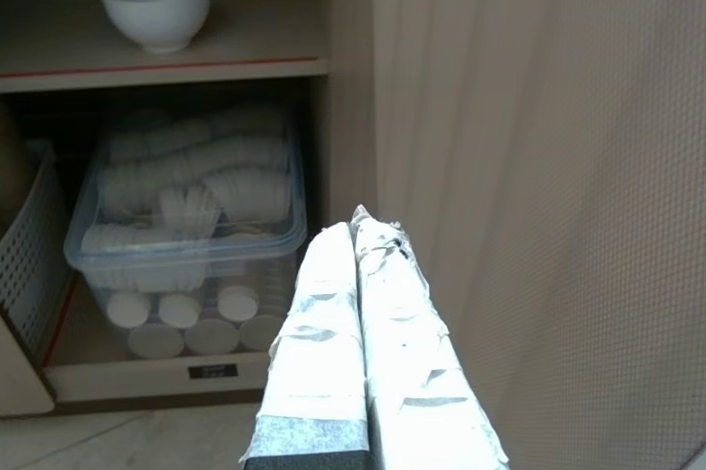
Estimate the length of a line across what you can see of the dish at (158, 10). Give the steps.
Physical size: about 10.6 cm
Endpoints: (105, 10), (209, 10)
Apparent size = 209 - 105 = 104 px
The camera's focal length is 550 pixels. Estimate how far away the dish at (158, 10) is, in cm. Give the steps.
Depth = focal length * physical size / apparent size = 550 * 10.6 / 104 = 56.1 cm
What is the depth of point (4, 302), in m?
0.73
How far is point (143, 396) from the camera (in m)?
0.85
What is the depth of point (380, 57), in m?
0.32
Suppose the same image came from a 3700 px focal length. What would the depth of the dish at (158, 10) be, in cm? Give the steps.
Depth = focal length * physical size / apparent size = 3700 * 10.6 / 104 = 377.1 cm
